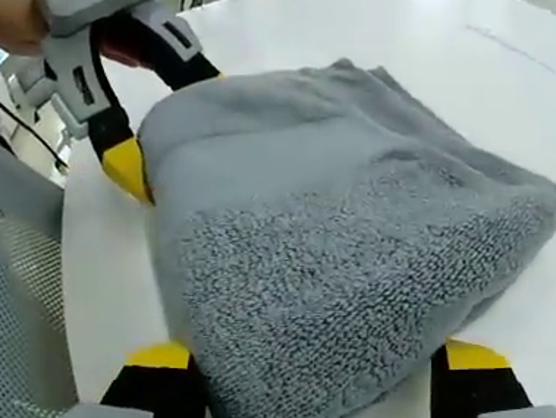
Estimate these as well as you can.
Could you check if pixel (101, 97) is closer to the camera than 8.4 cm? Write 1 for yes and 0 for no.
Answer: 0
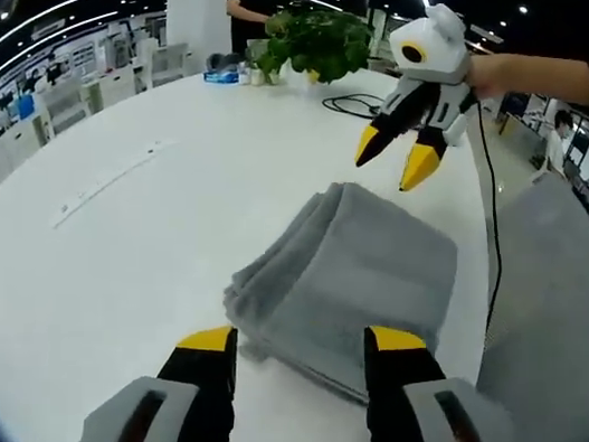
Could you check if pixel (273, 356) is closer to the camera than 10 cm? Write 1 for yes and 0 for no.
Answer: 0
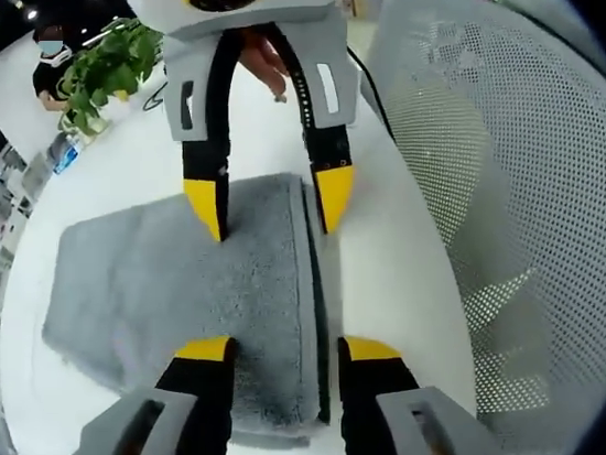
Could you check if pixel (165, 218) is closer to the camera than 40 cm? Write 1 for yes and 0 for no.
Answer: 1
